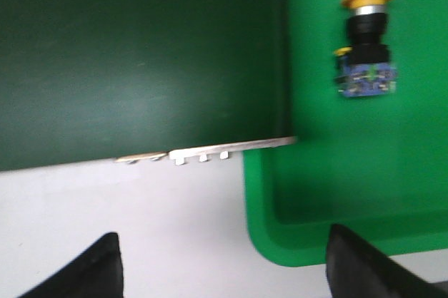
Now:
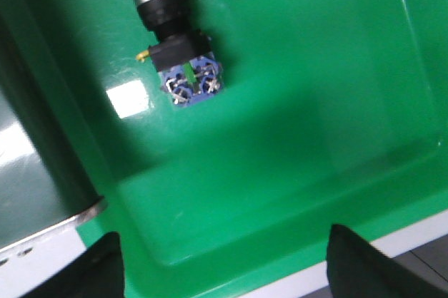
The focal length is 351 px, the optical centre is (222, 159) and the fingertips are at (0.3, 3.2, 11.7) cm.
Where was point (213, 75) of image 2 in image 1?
[388, 79]
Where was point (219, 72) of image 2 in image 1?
[394, 78]
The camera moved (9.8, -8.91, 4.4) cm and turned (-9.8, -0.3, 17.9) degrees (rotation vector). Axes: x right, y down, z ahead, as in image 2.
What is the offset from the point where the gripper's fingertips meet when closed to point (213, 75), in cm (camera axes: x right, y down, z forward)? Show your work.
Same point in image 1: (388, 79)
Lens distortion: small
Corrected for the turn = (388, 79) rotated by (9.8, 0.3, -17.9) degrees = (357, -39)
Shift in x = 357 - 213 = 144 px
Pixels from centre = 357 - 222 = 135 px
Depth = (focal length * move right - pixels from centre * move ahead) / shift = (351 * 9.8 - 135 * 4.4) / 144 = (3439.8 - 594) / 144 = 2845.8 / 144 = 19.8 cm
Right of the camera = (x - centre x) * depth / focal length = (213 - 222) * 19.8 / 351 = -0.5 cm
Down from the camera = (y - centre y) * depth / focal length = (75 - 159) * 19.8 / 351 = -4.7 cm
Offset = (right, down, depth) - fingertips = (-0.5, -4.7, 19.8) - (0.3, 3.2, 11.7) = (-0.8, -7.9, 8.1) cm
Between the fingers? no
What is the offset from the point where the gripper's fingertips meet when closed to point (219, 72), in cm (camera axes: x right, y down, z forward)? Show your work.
Same point in image 1: (394, 78)
Lens distortion: small
Corrected for the turn = (394, 78) rotated by (9.8, 0.3, -17.9) degrees = (363, -42)
Shift in x = 363 - 219 = 144 px
Pixels from centre = 363 - 222 = 141 px
Depth = (focal length * move right - pixels from centre * move ahead) / shift = (351 * 9.8 - 141 * 4.4) / 144 = (3439.8 - 620.4) / 144 = 2819.4 / 144 = 19.6 cm
Right of the camera = (x - centre x) * depth / focal length = (219 - 222) * 19.6 / 351 = -0.2 cm
Down from the camera = (y - centre y) * depth / focal length = (72 - 159) * 19.6 / 351 = -4.9 cm
Offset = (right, down, depth) - fingertips = (-0.2, -4.9, 19.6) - (0.3, 3.2, 11.7) = (-0.5, -8.1, 7.9) cm
Between the fingers? no
